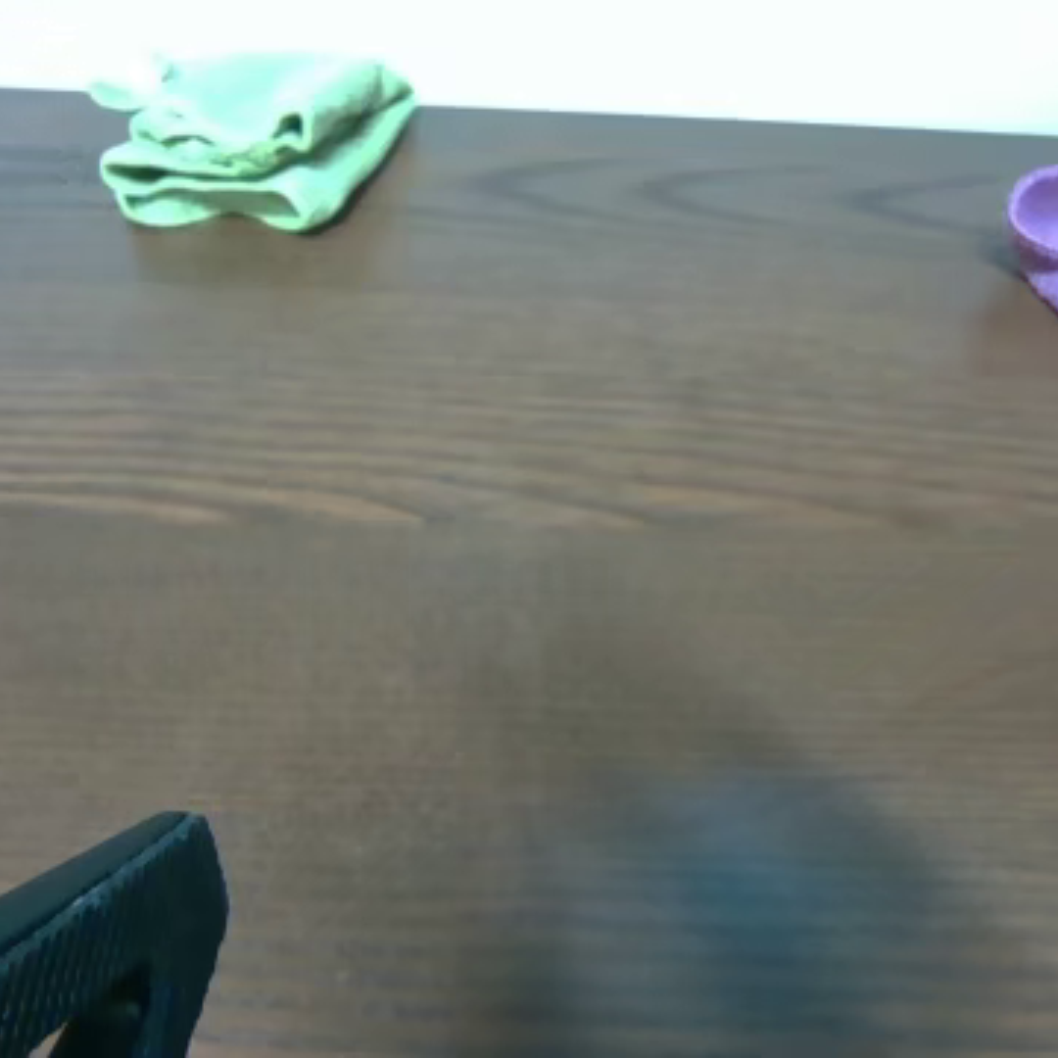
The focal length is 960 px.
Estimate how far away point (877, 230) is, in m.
0.486
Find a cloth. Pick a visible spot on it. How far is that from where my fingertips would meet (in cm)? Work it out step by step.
Where the fingertips would meet: pixel (641, 869), depth ≈ 9.5 cm
Cloth: pixel (263, 130), depth ≈ 42.8 cm
Ahead = object depth - fingertip depth = 42.8 - 9.5 = 33.3 cm
Right of the fingertips ≈ -17.5 cm
Down from the fingertips ≈ -21.5 cm
Distance = sqrt(ahead^2 + right^2 + down^2) = sqrt(33.3^2 + (-17.5)^2 + (-21.5)^2) = 43.3 cm
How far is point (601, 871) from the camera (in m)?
0.238
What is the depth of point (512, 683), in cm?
27.6
